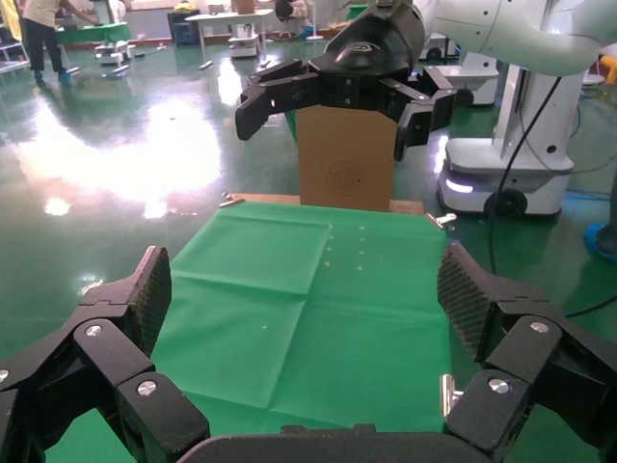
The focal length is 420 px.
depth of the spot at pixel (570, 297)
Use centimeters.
172.5
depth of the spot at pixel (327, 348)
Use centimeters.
71.5
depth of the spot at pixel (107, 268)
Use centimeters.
198.5
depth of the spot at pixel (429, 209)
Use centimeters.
237.0
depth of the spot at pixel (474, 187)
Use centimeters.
218.1
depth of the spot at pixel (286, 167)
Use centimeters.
294.1
